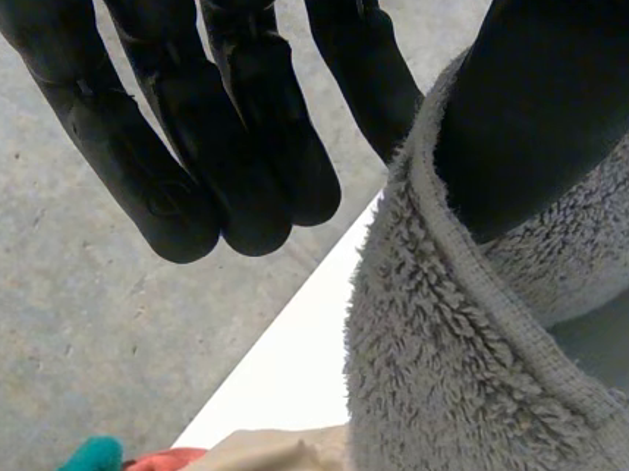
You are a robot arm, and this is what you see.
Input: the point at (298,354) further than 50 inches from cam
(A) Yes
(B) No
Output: B
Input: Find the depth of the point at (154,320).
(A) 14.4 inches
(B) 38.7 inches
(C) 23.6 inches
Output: C
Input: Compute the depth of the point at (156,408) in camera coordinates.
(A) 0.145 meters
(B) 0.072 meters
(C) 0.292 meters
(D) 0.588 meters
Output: D
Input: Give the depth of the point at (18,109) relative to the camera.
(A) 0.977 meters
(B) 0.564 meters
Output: B
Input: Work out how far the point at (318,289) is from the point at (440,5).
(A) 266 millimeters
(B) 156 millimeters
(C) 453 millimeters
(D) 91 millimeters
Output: C
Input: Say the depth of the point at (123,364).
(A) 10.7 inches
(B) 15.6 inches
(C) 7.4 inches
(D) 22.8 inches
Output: D
